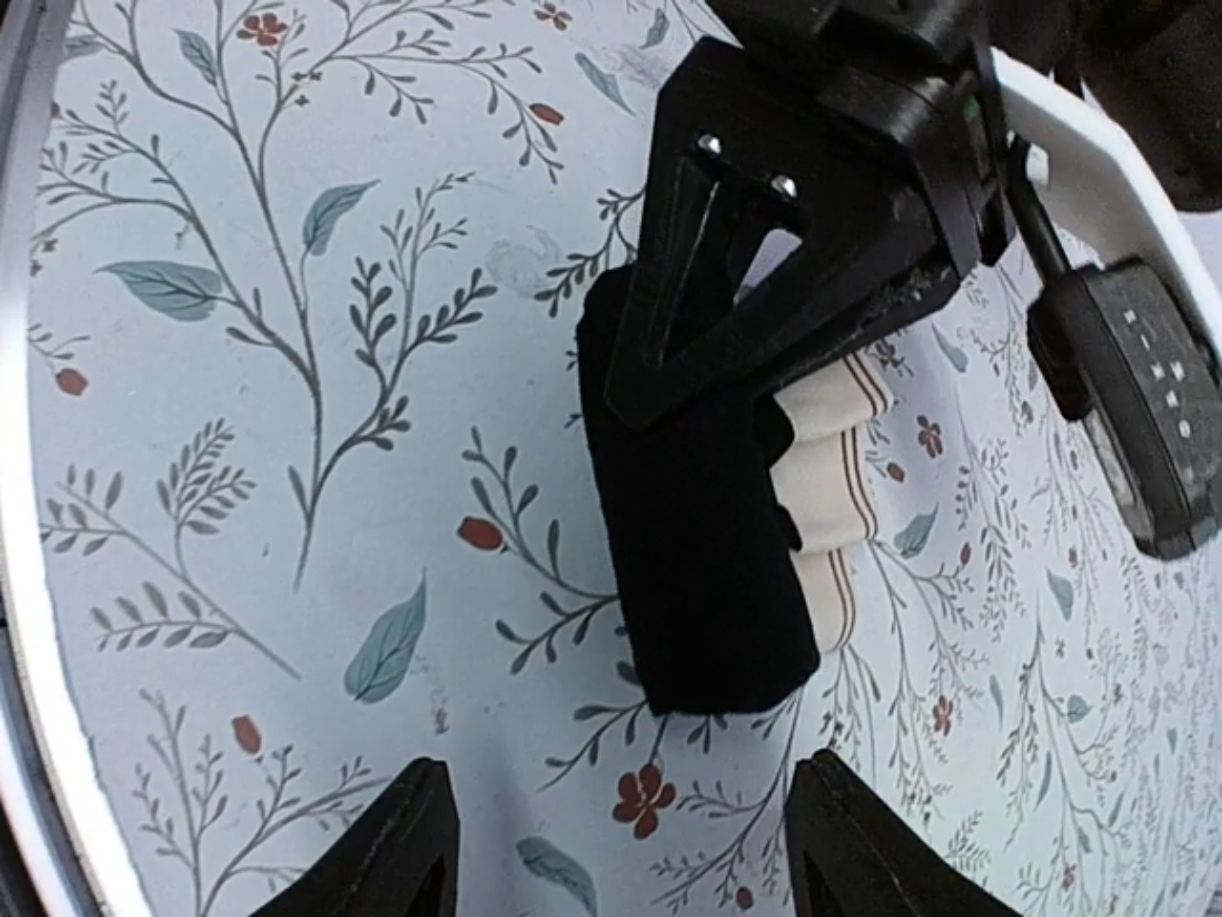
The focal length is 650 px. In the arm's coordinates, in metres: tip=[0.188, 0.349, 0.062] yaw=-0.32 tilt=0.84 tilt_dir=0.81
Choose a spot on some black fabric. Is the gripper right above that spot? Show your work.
Black fabric: at (697, 533)
Going straight down, the gripper lands at: (525, 743)
Error right in the picture ≈ 0.033 m
Error up in the picture ≈ 0.048 m
Picture right, in the arm's axes = (cos(yaw), sin(yaw)) = (cos(-0.32), sin(-0.32)) = (0.949, -0.315)
Picture up, in the arm's axes = (-sin(yaw), cos(yaw)) = (0.315, 0.949)
Move = error right × picture right + error up × picture up = 0.033 × (0.949, -0.315) + 0.048 × (0.315, 0.949) = (0.046, 0.035) m
Goal = tip + move = (0.188, 0.349) + (0.046, 0.035) = (0.234, 0.384) m
Length of the move = √(0.046² + 0.035²) = 0.058 m
Lined up (within 0.02 m)? 0.058 ≥ 0.02, so no
